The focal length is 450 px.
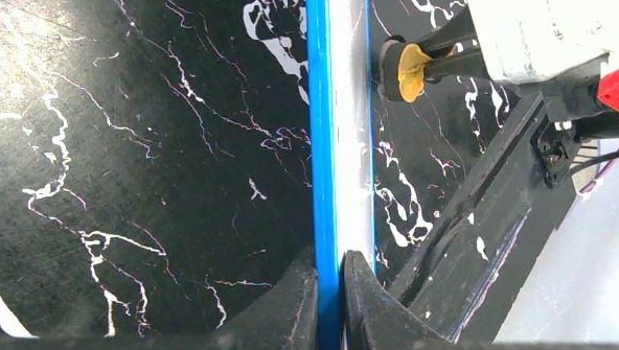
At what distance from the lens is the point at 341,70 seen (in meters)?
0.131

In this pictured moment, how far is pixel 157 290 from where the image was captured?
0.235 metres

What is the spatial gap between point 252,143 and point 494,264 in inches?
11.01

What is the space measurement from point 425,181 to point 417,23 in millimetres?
123

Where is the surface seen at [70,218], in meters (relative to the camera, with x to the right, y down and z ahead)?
(-0.109, 0.020, 0.212)

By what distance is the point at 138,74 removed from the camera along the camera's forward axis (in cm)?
23.1

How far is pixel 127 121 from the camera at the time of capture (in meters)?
0.228

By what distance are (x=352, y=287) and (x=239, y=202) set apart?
16.8 centimetres

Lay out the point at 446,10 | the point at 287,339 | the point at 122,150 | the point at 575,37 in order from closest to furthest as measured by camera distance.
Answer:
the point at 287,339
the point at 575,37
the point at 122,150
the point at 446,10

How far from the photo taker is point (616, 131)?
47.2cm

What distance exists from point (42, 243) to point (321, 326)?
15.5 cm

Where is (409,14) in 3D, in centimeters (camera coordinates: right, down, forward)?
(7.7, -12.3, 34.9)

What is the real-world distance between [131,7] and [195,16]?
0.106 ft

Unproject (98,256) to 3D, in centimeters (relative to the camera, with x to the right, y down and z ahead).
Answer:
(-10.0, 3.9, 21.9)

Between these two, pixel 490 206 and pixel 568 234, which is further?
pixel 568 234

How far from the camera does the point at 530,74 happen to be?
0.142 m

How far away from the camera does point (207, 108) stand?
0.253 metres

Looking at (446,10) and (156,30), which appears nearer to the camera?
(156,30)

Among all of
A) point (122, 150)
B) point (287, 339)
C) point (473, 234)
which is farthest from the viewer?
point (473, 234)

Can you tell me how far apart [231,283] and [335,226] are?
16.3cm

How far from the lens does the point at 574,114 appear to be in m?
0.142

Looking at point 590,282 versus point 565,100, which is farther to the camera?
point 590,282

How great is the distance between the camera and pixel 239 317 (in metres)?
0.088
